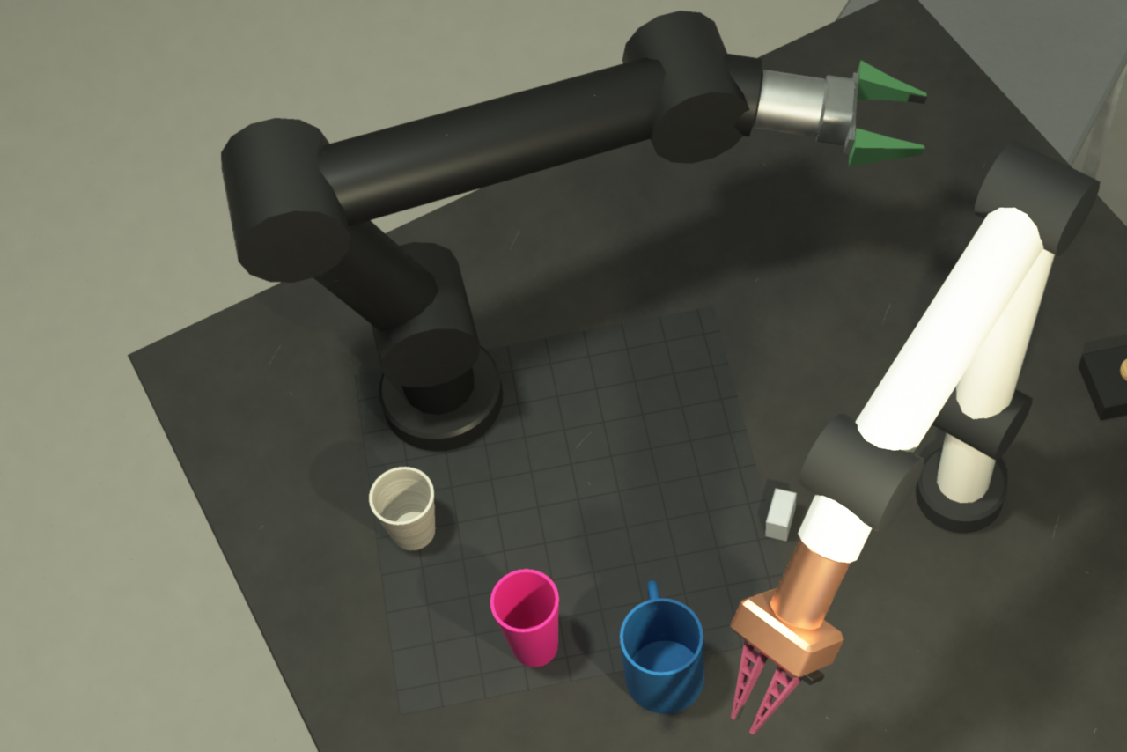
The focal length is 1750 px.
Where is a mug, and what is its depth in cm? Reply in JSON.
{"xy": [662, 649], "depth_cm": 178.2}
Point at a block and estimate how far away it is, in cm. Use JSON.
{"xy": [781, 514], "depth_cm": 181.7}
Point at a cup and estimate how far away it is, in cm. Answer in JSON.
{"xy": [527, 610], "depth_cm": 178.1}
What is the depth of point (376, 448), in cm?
194.0
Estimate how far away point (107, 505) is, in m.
2.983
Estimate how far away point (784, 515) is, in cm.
181.6
